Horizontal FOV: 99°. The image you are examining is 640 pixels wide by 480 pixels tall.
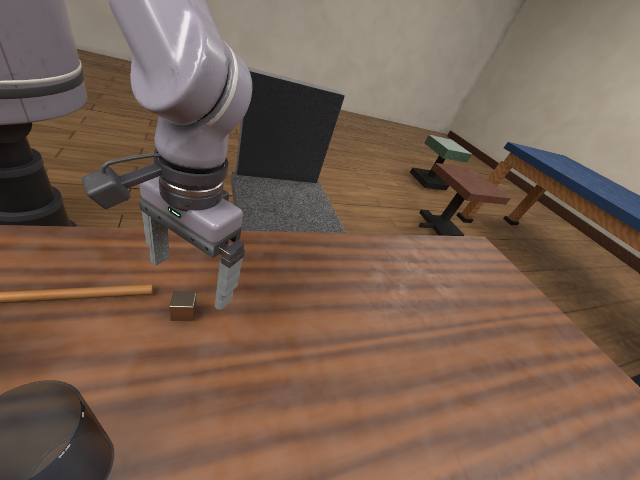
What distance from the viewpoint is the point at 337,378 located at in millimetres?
446

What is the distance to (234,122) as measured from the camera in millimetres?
245

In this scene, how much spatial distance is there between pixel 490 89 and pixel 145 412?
20.369 ft

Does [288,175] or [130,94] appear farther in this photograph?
[130,94]

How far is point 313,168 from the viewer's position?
136.0 cm

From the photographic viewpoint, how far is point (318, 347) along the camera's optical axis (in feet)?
1.565

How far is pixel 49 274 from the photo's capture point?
437 millimetres

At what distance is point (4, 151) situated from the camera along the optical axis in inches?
22.02

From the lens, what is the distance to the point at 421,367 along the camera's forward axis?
50.7cm

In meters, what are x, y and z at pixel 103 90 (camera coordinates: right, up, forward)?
(-2.106, 1.454, 2.682)

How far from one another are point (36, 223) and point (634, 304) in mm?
4119

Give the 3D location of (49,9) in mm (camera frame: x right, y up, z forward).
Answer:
(-438, 373, 446)

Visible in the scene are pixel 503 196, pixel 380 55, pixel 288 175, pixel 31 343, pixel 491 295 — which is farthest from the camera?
pixel 380 55

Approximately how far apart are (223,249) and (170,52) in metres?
0.186

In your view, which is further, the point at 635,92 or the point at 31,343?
the point at 635,92

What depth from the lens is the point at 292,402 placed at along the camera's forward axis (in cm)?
40.1

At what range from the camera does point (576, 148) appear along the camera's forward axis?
146.55 inches

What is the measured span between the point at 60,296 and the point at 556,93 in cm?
559.9

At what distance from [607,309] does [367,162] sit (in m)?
2.592

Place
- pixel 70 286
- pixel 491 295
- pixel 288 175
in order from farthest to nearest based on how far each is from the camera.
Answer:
1. pixel 288 175
2. pixel 491 295
3. pixel 70 286

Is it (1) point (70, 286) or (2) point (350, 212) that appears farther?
(2) point (350, 212)

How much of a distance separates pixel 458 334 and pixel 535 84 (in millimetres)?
5320

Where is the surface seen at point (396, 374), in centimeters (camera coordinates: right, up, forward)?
(13.4, -23.5, 48.2)
